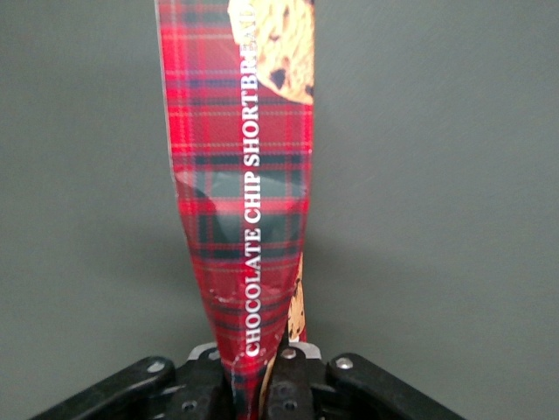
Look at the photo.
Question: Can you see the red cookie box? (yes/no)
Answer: yes

